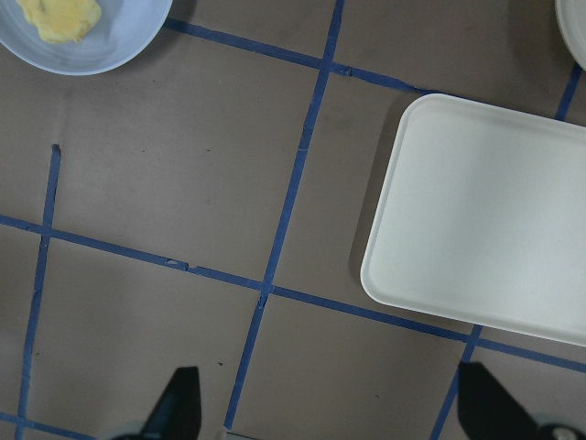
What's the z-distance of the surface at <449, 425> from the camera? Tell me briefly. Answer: Around 19.6 inches.
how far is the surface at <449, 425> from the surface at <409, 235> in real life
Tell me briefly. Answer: About 9.3 inches, straight-line.
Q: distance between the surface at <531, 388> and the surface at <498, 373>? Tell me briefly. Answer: Just about 1.7 inches.
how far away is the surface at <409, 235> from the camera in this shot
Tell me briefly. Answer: 17.6 inches, roughly.
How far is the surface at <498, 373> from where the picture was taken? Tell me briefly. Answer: Roughly 18.9 inches.
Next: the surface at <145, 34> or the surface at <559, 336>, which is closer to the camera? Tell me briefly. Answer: That would be the surface at <145, 34>.
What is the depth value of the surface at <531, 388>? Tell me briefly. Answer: The camera is 19.0 inches from the surface at <531, 388>.
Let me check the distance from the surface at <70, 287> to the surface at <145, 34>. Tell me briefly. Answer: About 11.1 inches, straight-line.
